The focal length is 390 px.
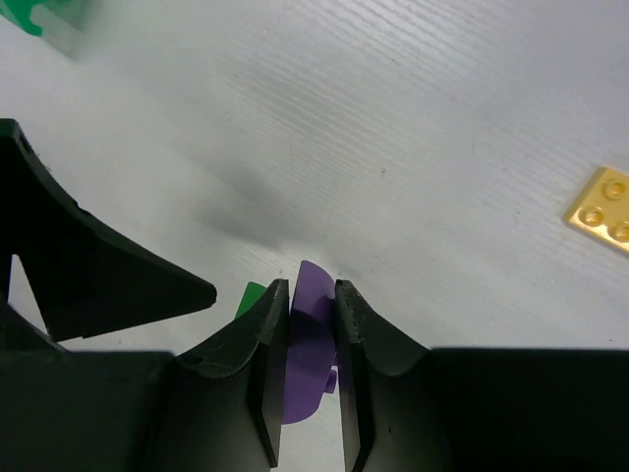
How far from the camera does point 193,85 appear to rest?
0.242 metres

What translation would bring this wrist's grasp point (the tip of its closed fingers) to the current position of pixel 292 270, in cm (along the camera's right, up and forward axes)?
(-1.2, -0.3, 10.5)

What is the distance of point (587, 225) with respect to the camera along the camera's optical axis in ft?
0.643

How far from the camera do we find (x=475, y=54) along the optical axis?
0.198 meters

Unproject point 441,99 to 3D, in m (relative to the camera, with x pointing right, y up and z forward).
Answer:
(0.070, 0.072, 0.207)

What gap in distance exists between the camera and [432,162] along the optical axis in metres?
0.215

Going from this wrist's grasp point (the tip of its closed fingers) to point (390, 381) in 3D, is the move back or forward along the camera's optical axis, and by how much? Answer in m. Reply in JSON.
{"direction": "back", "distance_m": 0.108}

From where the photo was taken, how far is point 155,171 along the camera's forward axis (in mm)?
264

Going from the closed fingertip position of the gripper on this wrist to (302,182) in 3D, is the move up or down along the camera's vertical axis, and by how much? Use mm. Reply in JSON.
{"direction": "up", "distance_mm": 53}

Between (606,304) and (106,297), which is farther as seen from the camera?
(606,304)

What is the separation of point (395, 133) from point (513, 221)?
8.1cm

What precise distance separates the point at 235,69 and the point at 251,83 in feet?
0.043

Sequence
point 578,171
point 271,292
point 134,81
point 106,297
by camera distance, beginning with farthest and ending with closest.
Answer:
point 134,81
point 578,171
point 106,297
point 271,292

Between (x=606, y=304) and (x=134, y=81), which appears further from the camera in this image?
(x=134, y=81)

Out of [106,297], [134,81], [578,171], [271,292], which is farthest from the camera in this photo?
[134,81]

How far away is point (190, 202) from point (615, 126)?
0.246m

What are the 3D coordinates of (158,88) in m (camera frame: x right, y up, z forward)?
(-0.098, 0.095, 0.249)

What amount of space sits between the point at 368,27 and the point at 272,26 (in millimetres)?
55

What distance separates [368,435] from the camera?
5.8 cm

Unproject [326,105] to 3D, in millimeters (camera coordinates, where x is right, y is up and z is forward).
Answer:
(9, 74, 224)

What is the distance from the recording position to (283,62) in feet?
0.736

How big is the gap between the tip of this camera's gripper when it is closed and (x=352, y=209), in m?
0.095

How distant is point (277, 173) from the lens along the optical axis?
241mm

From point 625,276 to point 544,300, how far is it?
1.58 inches

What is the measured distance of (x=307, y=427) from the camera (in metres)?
0.280

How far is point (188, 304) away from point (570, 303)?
0.209m
